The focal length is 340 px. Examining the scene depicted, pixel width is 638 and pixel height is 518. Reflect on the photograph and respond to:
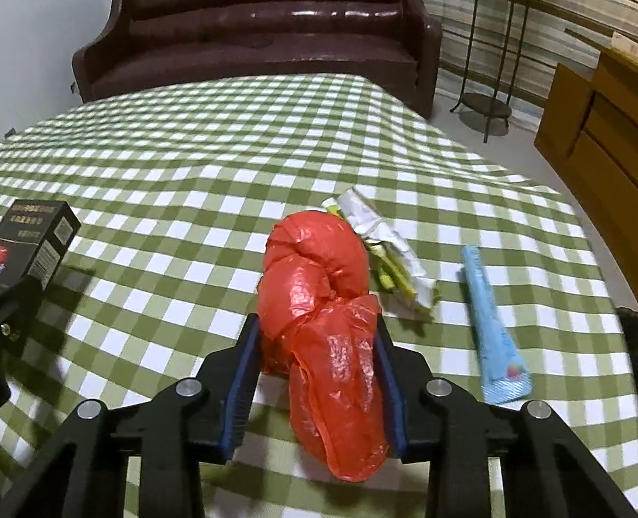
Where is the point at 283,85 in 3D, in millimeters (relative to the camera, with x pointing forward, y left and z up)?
(429, 50, 242)

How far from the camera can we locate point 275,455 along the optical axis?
12.4cm

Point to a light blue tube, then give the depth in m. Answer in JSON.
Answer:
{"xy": [492, 326], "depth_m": 0.149}

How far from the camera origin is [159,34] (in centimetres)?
150.0

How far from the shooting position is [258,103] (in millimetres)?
383

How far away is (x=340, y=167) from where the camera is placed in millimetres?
257

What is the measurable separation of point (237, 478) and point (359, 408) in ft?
0.237

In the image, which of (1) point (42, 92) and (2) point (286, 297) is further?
(1) point (42, 92)

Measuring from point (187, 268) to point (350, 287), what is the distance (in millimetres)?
118

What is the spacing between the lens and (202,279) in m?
0.187

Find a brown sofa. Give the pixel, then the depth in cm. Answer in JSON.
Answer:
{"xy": [261, 12], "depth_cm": 148.4}

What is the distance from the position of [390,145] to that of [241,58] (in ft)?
4.362

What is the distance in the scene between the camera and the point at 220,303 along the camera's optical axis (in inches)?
6.95

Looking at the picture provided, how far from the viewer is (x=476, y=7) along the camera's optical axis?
128.5cm

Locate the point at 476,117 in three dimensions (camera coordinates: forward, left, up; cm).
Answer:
(151.4, -82.0, 72.1)

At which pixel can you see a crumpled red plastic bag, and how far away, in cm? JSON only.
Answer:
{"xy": [322, 304], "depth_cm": 10.5}

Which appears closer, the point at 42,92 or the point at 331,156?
the point at 331,156

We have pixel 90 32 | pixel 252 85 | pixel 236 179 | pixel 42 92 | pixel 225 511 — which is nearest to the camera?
pixel 225 511

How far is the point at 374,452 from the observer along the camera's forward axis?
0.085m

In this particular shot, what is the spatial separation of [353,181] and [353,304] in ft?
0.494
